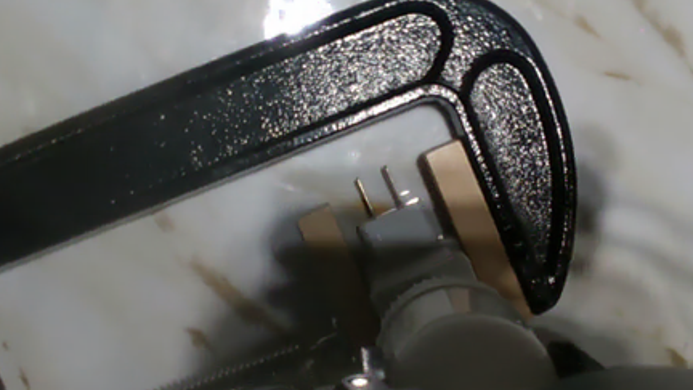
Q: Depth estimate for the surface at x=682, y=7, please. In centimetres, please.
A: 30 cm.
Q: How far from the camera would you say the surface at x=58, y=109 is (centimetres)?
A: 30 cm.
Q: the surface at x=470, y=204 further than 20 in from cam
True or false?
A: False.
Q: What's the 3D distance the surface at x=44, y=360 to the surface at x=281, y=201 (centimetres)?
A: 12 cm.
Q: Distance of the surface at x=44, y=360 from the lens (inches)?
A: 12 in.
